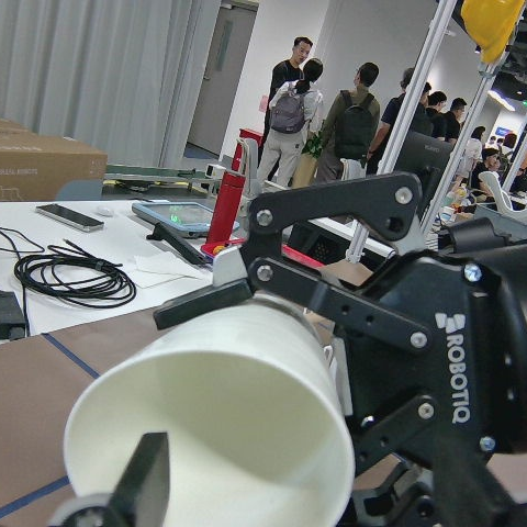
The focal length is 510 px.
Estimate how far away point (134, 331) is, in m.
0.778
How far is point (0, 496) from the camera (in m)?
0.454
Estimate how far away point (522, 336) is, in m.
0.159
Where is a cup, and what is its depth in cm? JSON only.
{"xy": [237, 384], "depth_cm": 16.0}
